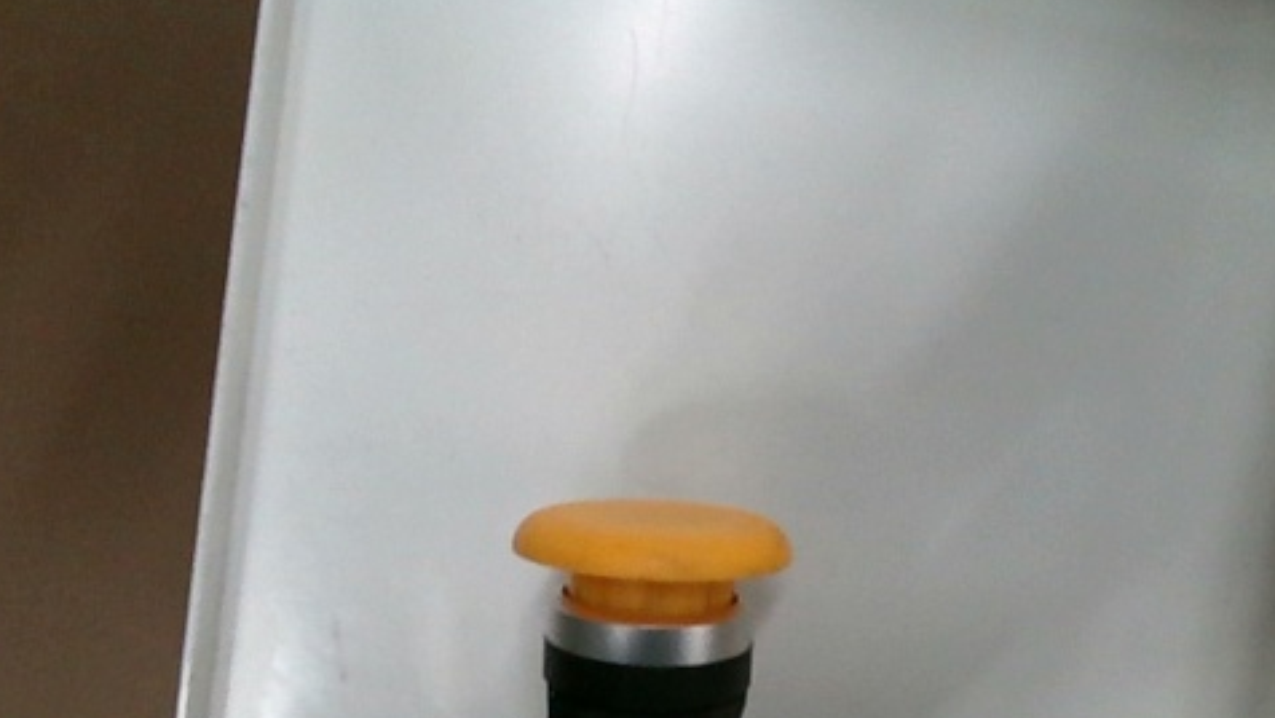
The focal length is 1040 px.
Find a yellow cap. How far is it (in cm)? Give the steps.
Pixel: (646, 561)
Edge pixels: (534, 561), (788, 561)
Span in pixels = 788 - 534 = 254 px
Actual span ≈ 3.7 cm
Distance from the camera = focal length · actual span / span in pixels = 1040 · 3.7 / 254 = 15.1 cm
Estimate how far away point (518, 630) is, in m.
0.191
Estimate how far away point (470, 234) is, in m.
0.178
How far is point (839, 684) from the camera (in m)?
0.196
